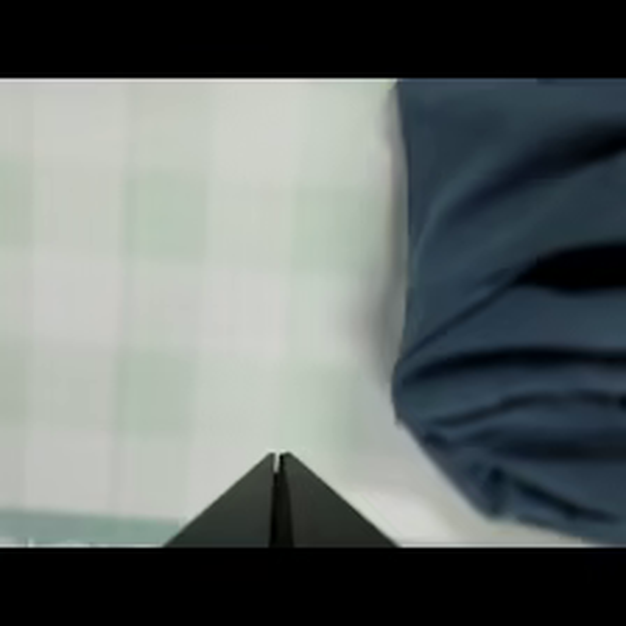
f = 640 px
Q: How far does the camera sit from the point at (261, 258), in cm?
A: 31.7 centimeters
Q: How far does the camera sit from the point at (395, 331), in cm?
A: 32.3 centimeters
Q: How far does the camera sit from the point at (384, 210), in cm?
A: 31.4 centimeters
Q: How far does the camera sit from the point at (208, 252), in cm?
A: 31.6 centimeters
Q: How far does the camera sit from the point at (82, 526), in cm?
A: 33.2 centimeters
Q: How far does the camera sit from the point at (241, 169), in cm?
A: 31.0 centimeters
